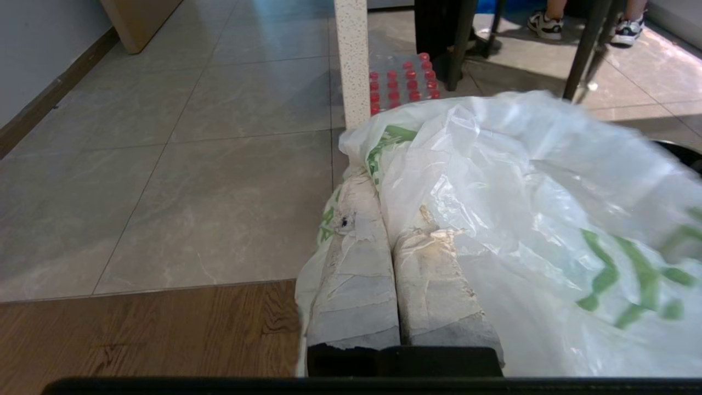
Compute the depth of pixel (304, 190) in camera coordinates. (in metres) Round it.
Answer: 1.09m
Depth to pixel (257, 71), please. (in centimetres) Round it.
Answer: 165cm
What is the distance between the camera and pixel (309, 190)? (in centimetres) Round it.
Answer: 108cm
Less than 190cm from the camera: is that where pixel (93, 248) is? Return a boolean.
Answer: true
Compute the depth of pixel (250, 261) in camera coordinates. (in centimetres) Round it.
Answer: 91cm
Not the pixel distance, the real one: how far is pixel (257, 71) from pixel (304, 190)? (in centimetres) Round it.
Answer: 86cm
